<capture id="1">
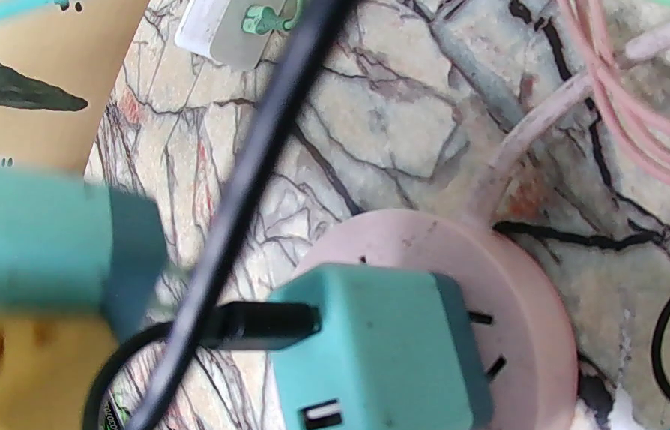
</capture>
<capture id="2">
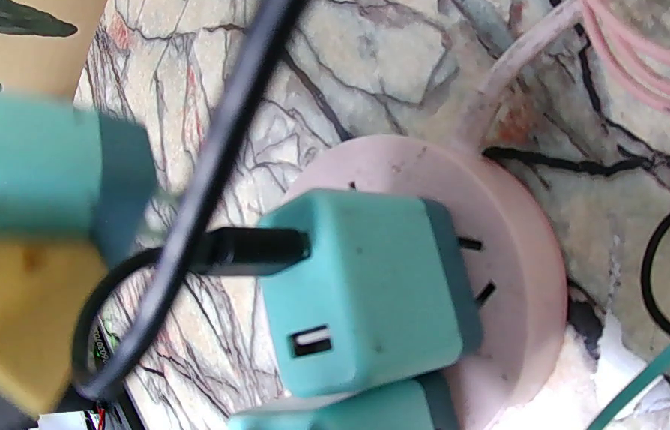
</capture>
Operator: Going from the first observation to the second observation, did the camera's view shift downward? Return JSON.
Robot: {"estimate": "yes"}
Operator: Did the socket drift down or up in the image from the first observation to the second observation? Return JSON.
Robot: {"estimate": "up"}
